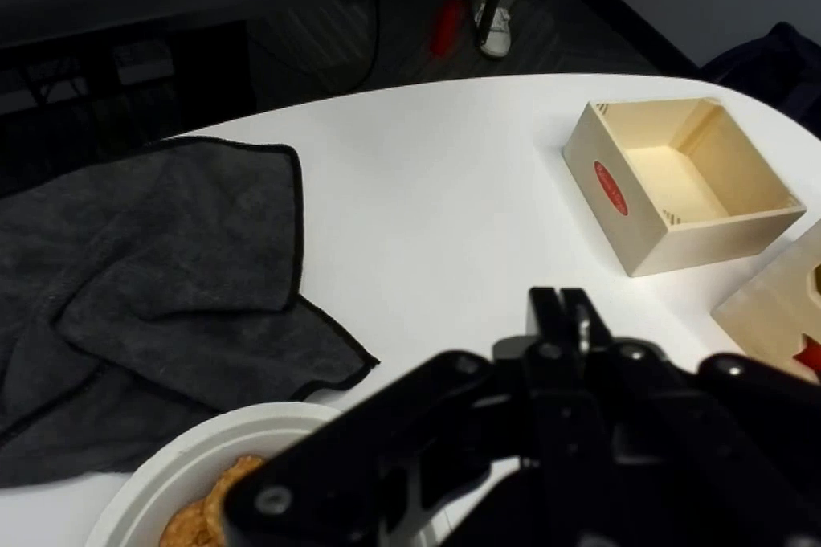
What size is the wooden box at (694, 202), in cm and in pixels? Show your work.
Actual size: about 14.5 cm
Opposite edges: (638, 102), (726, 259)
Size in the image = sqrt((726 - 638)^2 + (259 - 102)^2) = 180 px
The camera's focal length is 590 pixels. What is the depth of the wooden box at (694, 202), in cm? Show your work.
Distance from the camera = focal length * actual size / size in the image = 590 * 14.5 / 180 = 47.5 cm
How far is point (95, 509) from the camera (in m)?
0.30
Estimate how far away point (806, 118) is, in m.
1.44
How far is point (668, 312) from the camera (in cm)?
44.1
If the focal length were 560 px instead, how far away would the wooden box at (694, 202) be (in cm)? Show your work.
Distance from the camera = focal length * actual size / size in the image = 560 * 14.5 / 180 = 45.1 cm
